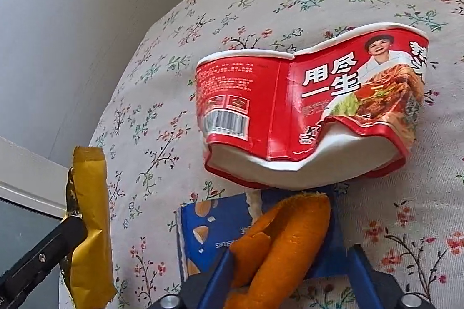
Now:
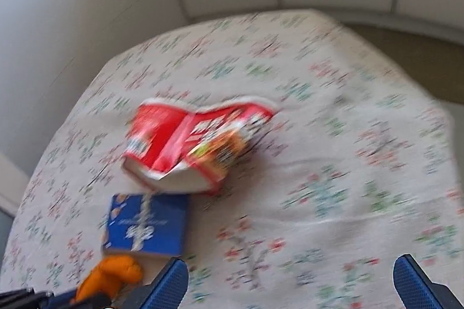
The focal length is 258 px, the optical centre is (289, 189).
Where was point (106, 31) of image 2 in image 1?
[142, 0]
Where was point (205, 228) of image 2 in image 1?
[344, 222]
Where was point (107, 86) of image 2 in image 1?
[155, 49]
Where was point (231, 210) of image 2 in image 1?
[382, 191]
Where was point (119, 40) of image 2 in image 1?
[160, 7]
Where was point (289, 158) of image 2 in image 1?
[448, 109]
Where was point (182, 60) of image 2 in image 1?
out of view
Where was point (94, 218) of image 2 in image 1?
[161, 215]
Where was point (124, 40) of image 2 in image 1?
[165, 6]
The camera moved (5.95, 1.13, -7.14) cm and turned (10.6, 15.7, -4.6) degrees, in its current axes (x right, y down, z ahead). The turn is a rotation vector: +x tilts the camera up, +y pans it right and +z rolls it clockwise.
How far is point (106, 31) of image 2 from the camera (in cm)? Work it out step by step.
Same point in image 1: (142, 0)
Lens distortion: too large to triangulate
Estimated depth ≈ 48.3 cm
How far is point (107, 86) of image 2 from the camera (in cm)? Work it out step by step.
Same point in image 1: (155, 49)
Lens distortion: too large to triangulate
Estimated depth ≈ 34.4 cm
